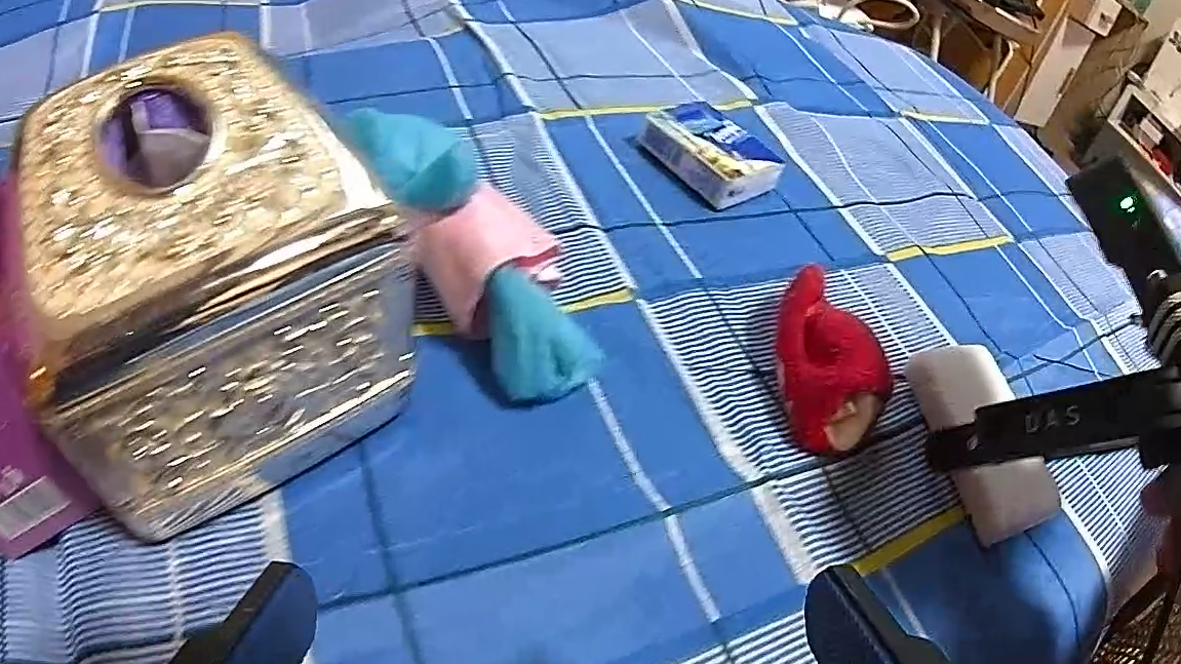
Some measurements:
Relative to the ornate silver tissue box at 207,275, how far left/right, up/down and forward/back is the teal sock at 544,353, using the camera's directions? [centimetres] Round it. 8 right, 2 down, 9 forward
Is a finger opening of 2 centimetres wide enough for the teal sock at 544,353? no
